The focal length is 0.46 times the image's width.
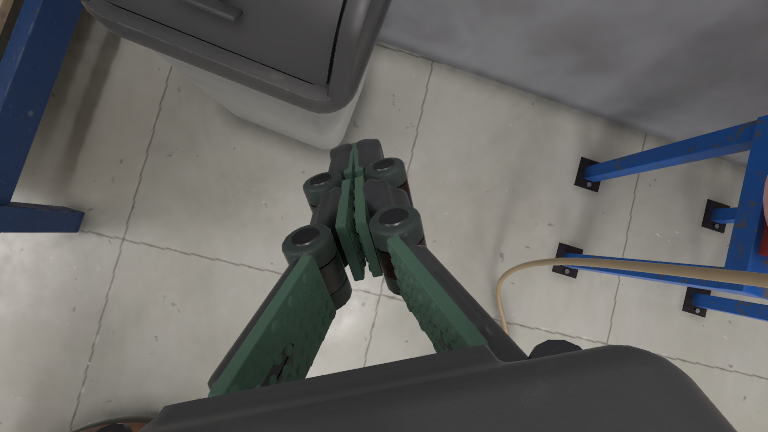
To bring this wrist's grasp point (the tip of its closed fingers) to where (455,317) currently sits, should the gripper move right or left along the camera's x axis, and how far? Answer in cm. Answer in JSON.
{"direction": "right", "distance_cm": 2.5}

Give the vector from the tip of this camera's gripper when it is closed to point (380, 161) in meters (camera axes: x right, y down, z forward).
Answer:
(0.009, -0.005, -0.022)

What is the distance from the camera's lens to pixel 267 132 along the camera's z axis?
79.7 cm

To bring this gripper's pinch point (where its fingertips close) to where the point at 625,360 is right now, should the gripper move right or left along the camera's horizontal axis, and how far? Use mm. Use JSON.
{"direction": "right", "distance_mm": 38}

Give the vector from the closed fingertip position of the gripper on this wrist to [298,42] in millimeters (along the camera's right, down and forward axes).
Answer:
(-76, -160, 204)

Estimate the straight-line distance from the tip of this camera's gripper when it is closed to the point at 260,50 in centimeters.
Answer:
29.9

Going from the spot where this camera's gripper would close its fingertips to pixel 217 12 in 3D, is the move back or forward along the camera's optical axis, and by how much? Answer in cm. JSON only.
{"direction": "forward", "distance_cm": 18.0}

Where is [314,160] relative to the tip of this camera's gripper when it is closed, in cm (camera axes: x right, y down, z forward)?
(-14.1, -10.5, 63.5)

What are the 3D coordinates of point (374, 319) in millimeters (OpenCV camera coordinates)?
(-21, 226, 802)

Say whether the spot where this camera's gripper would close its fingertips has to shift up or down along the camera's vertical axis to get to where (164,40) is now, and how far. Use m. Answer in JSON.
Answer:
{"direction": "up", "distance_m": 0.174}

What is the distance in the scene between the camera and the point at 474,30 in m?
0.697

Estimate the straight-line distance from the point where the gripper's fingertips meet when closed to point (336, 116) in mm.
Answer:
388

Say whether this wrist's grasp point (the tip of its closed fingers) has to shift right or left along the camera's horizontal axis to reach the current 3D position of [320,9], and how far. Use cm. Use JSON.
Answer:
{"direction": "left", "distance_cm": 4.9}

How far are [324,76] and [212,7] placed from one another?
0.119m

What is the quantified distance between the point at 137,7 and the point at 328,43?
21.1 centimetres

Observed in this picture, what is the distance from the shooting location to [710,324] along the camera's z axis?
0.884 metres

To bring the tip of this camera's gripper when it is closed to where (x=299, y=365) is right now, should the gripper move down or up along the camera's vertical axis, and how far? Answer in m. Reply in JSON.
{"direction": "down", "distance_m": 0.056}

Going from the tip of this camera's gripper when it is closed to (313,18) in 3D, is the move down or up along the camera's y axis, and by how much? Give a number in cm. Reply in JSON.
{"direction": "up", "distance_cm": 17.3}

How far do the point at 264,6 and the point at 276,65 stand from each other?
0.061 m

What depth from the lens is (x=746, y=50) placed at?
0.557 metres
